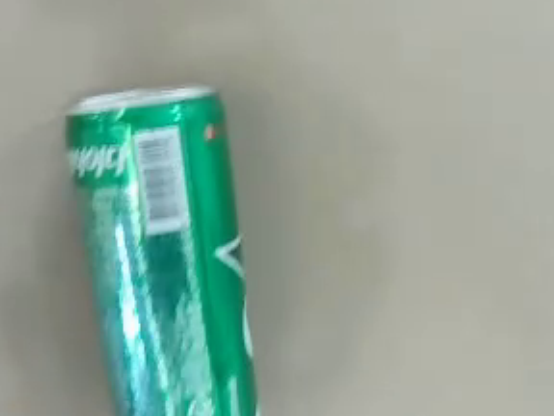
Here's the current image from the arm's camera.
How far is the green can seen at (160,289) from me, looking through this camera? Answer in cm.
About 20.6 centimeters.

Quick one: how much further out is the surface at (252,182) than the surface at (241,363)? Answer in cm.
3.6 centimeters.

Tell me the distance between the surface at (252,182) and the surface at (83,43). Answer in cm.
~8.0 centimeters

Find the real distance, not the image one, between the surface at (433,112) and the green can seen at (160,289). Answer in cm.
Somewhere around 13.3 centimeters.

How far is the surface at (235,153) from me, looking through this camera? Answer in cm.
About 25.6 centimeters.

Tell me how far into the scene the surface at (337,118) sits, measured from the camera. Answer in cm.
That's 26.3 centimeters.

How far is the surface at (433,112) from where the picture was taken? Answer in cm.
Its depth is about 27.2 centimeters.

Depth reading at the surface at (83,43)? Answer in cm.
23.7 centimeters.

